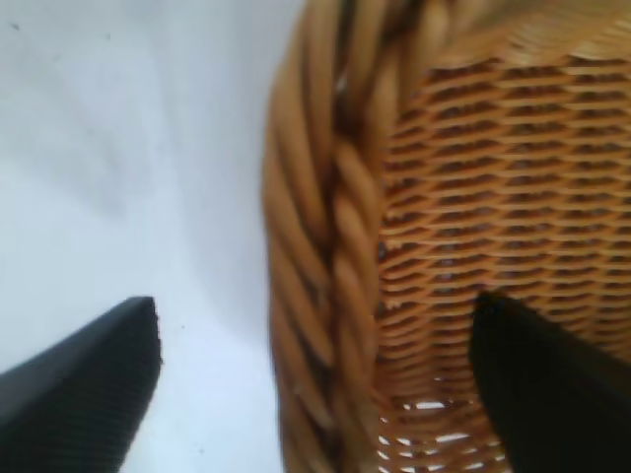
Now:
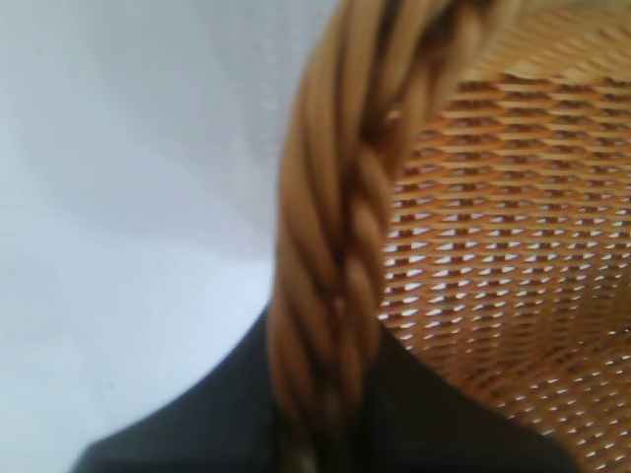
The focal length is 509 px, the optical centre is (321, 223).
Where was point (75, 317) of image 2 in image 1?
[193, 233]
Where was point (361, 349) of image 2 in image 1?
on the gripper
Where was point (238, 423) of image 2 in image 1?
on the gripper
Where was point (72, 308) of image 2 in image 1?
[193, 220]
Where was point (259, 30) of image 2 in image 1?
out of view
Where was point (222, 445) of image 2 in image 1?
on the gripper
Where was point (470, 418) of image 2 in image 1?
on the gripper
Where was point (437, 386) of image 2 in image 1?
on the gripper
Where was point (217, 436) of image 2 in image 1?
on the gripper
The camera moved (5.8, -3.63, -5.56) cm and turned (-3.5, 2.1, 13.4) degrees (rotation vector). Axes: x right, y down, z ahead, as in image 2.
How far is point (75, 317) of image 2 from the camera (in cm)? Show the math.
In image 1: (193, 233)
Lens distortion: small
Without the rotation = (193, 233) rotated by (3.5, -2.1, -13.4) degrees = (176, 234)
Shift in x = 176 − 75 = 101 px
Pixels from centre = 176 − 321 = -145 px
Depth = (focal length × move right − pixels from centre × move ahead) ÷ shift = (509 × 5.8 − (-145) × (-5.56)) ÷ 101 = (2952.2 − 806.2) ÷ 101 = 2146 ÷ 101 = 21.2 cm
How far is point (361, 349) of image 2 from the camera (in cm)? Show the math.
In image 1: it moves with the camera, so can't triangulate
Depth ≈ 9.1 cm
